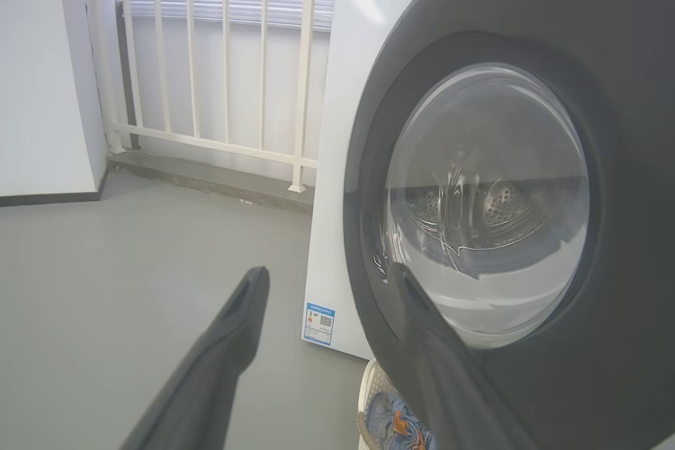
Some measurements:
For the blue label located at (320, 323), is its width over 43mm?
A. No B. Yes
B. Yes
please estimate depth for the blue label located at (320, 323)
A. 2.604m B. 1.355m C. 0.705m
C. 0.705m
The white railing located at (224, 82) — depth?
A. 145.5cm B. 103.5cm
A. 145.5cm
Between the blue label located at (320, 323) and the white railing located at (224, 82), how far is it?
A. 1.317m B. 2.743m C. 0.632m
A. 1.317m
